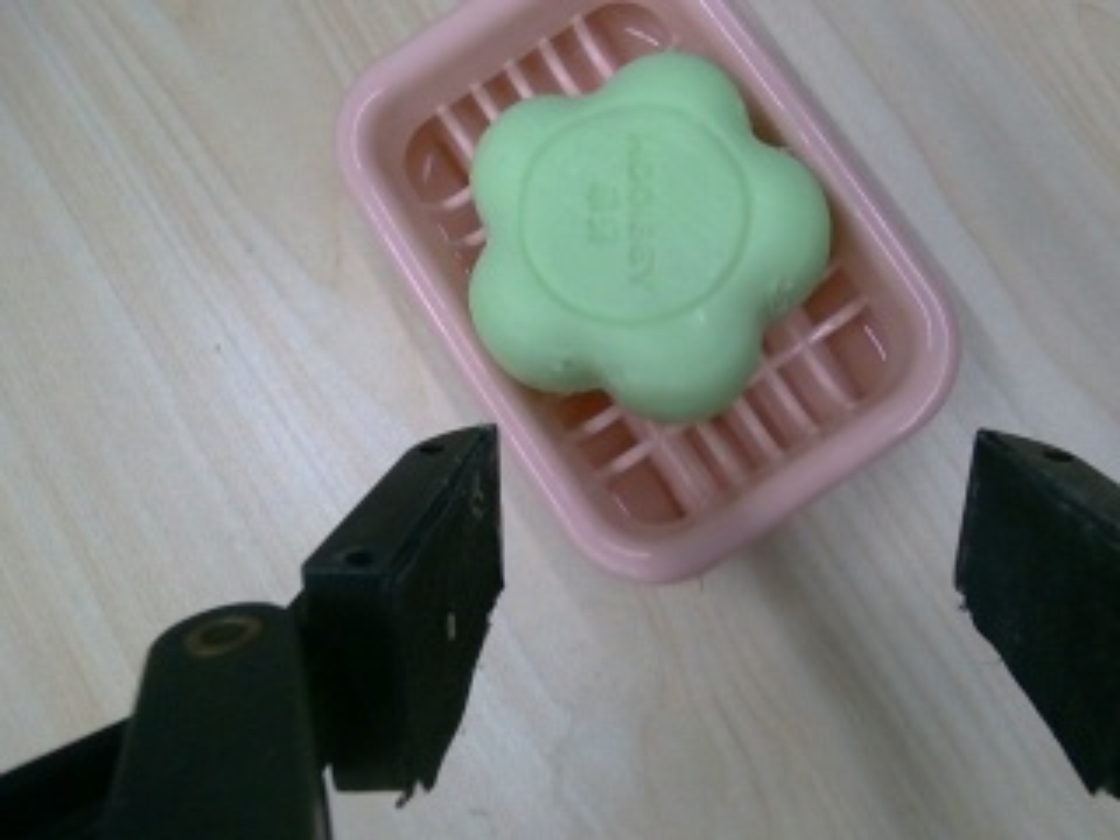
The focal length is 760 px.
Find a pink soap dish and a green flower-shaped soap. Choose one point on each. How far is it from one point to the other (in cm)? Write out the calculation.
Pink soap dish: at (666, 495), depth ≈ 15.1 cm
Green flower-shaped soap: at (656, 218), depth ≈ 12.5 cm
Gap in the image plane ≈ 4.8 cm
Depth gap = 15.1 − 12.5 = 2.6 cm
Total distance = √(gap in the image plane² + depth gap²) = √(4.8² + 2.6²) = 5.5 cm
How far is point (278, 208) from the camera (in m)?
0.188
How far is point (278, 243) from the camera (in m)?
0.187
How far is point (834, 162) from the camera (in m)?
0.146
